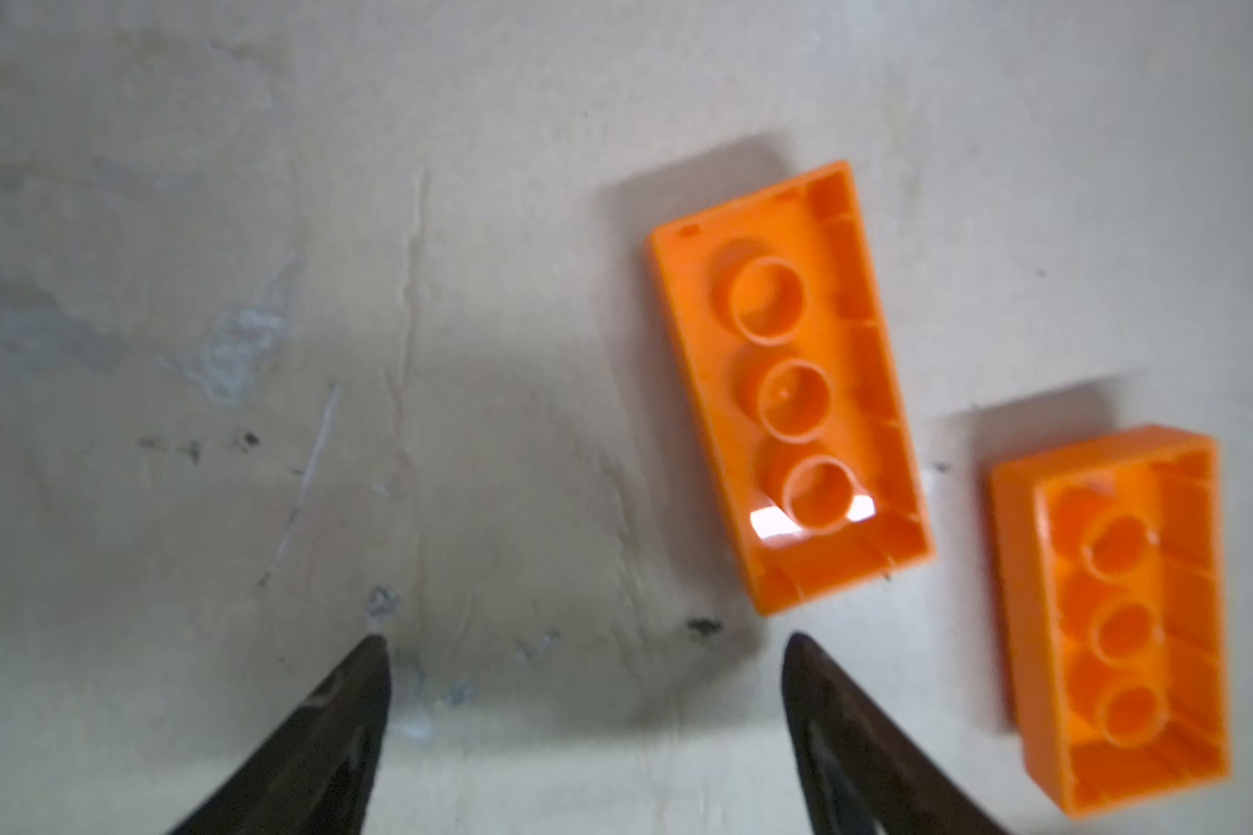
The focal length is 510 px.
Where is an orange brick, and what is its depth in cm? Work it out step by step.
Pixel: (1107, 528)
Edges: (1101, 438), (1138, 799)
Size in pixels = √((1138 - 1101)² + (799 - 438)²) = 363 px
True size ≈ 6.5 cm
Distance from the camera = focal length × true size / size in pixels = 510 × 6.5 / 363 = 9.1 cm
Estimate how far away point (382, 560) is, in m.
0.10
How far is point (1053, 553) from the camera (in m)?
0.09
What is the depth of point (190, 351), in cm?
9.0
